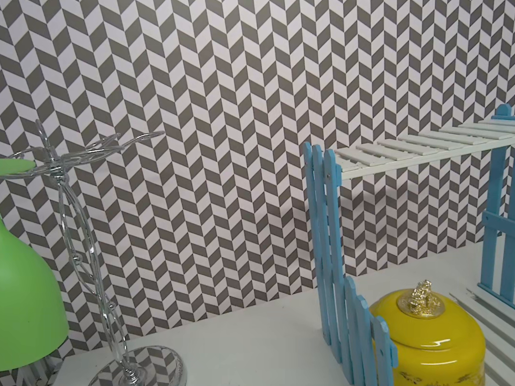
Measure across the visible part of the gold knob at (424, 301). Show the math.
True span ≈ 4.2 cm
Edges: (406, 313), (437, 294)
Span in pixels = √((437 - 406)² + (313 - 294)²) = 36 px
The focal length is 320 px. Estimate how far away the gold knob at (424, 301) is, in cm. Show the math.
Depth = focal length × true span / span in pixels = 320 × 4.2 / 36 = 37.3 cm
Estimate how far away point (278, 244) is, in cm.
63.1
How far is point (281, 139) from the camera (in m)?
0.578
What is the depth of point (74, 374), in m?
0.531
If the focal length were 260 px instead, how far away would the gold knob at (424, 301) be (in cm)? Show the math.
Depth = focal length × true span / span in pixels = 260 × 4.2 / 36 = 30.3 cm
